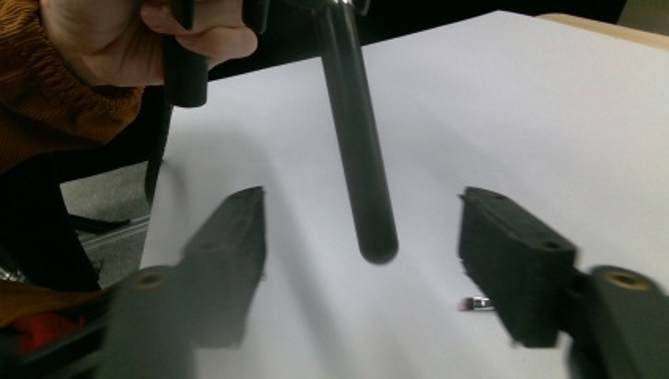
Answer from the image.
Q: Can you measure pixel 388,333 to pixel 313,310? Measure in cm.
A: 4.2 centimetres
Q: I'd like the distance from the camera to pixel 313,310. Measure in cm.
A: 18.3 centimetres
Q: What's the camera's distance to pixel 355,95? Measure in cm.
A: 9.4 centimetres
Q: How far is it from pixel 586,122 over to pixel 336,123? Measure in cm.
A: 26.4 centimetres
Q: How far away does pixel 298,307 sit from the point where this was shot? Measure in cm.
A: 18.5 centimetres
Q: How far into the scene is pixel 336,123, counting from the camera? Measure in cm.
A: 9.8 centimetres
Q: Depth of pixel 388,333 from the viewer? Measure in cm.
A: 16.6 centimetres
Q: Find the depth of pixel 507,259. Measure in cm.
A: 7.4 centimetres
